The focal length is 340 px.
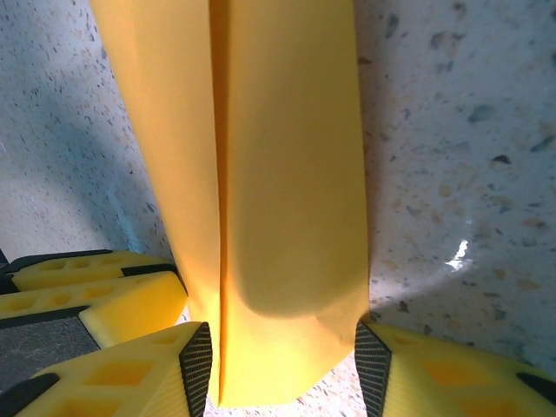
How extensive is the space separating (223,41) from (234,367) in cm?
10.9

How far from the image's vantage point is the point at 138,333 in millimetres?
116

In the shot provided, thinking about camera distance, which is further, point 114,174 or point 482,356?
point 114,174

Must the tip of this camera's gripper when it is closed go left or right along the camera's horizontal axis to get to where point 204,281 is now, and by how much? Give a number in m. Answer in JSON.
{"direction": "left", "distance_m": 0.027}

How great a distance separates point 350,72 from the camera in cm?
6.3

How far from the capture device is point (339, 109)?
67 millimetres

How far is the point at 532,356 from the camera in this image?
66 millimetres

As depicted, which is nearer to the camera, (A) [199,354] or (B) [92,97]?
(A) [199,354]

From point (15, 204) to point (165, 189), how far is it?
0.292 m

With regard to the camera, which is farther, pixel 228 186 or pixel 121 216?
pixel 121 216

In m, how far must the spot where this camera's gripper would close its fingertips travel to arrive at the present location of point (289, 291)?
0.013

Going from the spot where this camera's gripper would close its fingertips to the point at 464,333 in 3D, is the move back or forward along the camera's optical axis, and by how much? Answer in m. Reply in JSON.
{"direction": "back", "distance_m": 0.020}

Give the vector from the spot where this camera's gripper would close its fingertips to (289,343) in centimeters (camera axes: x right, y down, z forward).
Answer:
(0.2, 0.6, 1.1)

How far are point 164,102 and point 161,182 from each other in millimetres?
28

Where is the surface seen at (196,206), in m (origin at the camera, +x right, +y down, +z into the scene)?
(-0.024, -0.002, 0.100)

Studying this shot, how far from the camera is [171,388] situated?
0.209ft

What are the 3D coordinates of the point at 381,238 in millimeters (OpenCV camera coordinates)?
(23, 6, 76)

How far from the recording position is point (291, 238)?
8.6cm

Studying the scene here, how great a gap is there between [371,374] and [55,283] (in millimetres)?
123

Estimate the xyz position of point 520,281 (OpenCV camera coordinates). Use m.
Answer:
(0.044, 0.013, 0.061)

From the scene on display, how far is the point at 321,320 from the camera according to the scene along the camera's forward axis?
9.4cm

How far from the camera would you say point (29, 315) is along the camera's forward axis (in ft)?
0.334

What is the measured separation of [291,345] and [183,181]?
2.33 inches

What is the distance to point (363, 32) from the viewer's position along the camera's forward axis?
60mm

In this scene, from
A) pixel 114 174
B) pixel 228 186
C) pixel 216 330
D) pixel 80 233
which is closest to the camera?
pixel 228 186

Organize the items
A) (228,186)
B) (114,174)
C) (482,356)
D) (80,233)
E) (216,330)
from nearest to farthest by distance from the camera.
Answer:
(482,356) < (228,186) < (216,330) < (114,174) < (80,233)
